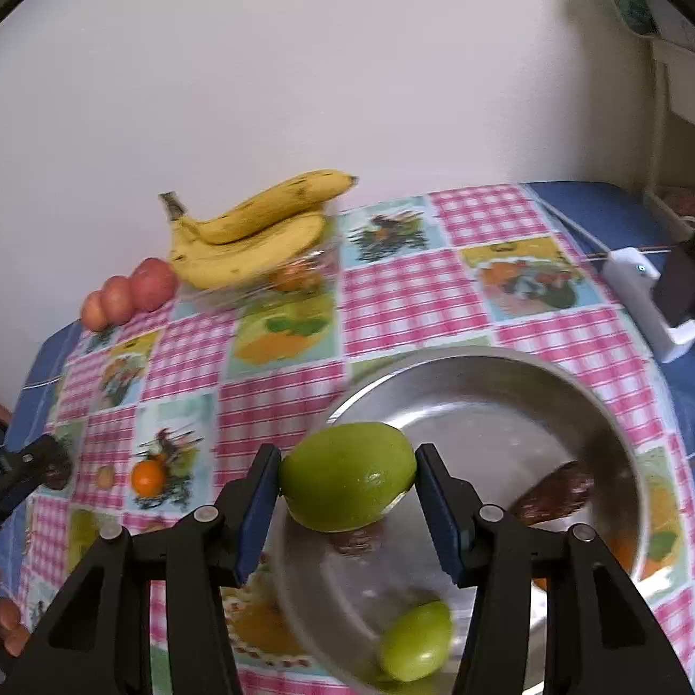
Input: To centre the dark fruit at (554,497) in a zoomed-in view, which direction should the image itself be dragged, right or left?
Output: Left
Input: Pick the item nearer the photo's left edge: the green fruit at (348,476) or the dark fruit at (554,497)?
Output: The green fruit
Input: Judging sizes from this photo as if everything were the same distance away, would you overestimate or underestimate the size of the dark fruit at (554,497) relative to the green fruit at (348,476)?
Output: Underestimate
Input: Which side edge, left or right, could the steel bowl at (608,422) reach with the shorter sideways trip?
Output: Right
